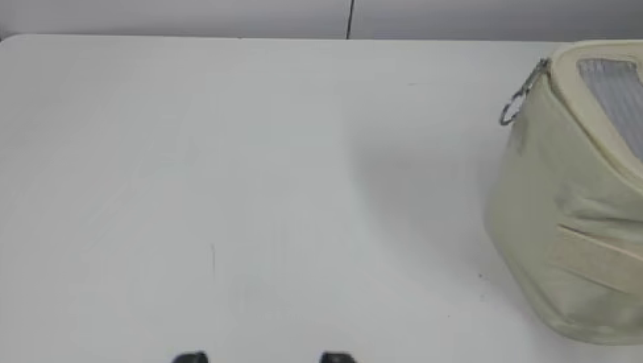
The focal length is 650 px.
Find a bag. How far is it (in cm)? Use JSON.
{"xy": [585, 215], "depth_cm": 36.5}
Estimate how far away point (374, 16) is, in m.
0.748
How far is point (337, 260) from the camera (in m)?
0.476
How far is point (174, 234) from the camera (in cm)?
49.6
